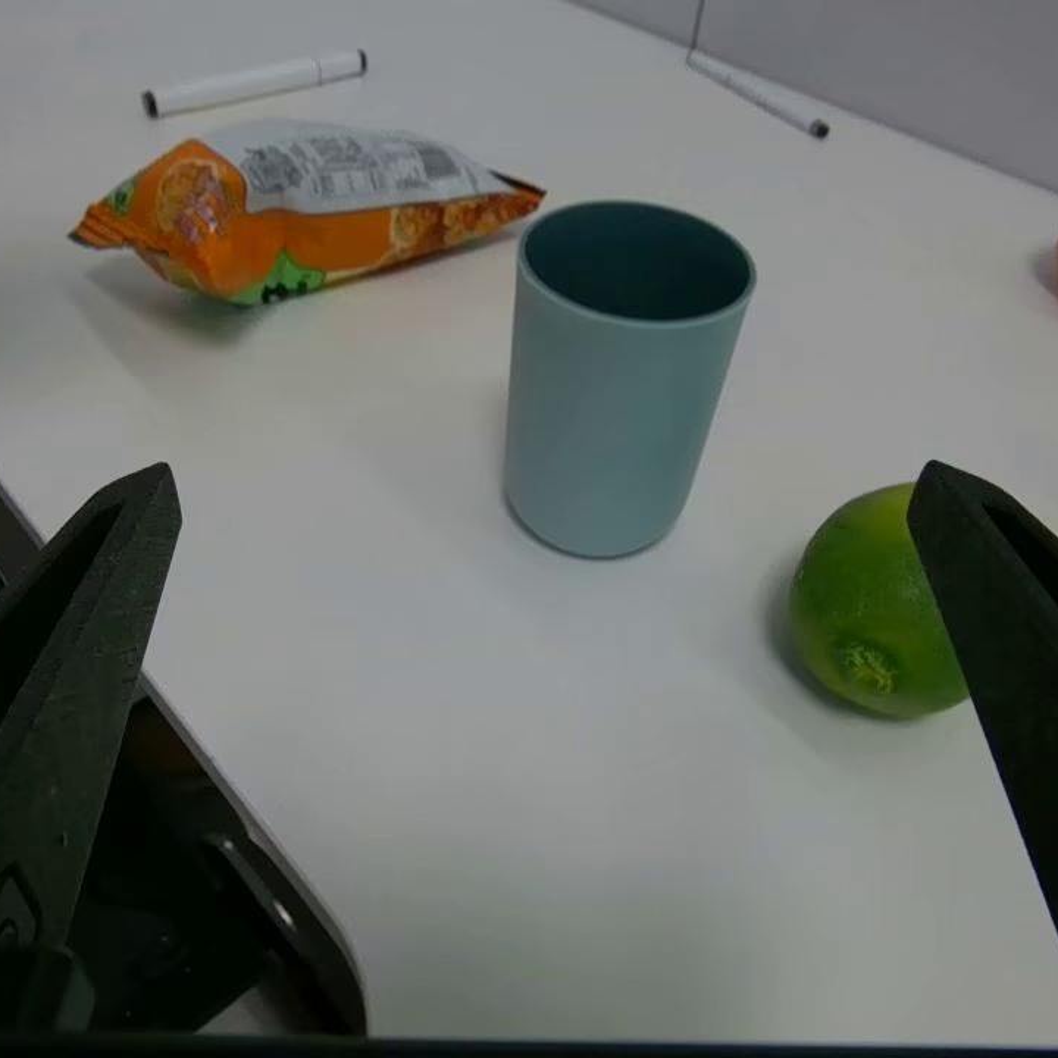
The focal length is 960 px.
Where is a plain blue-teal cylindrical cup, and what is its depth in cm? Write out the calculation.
Pixel: (631, 269)
Edges: (614, 555), (640, 203)
Size in pixels = √((640 - 614)² + (555 - 203)²) = 353 px
Actual size ≈ 11.9 cm
Distance from the camera = focal length × actual size / size in pixels = 960 × 11.9 / 353 = 32.4 cm
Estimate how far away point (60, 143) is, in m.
0.56
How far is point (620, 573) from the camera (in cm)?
34.1
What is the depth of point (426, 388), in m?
0.41
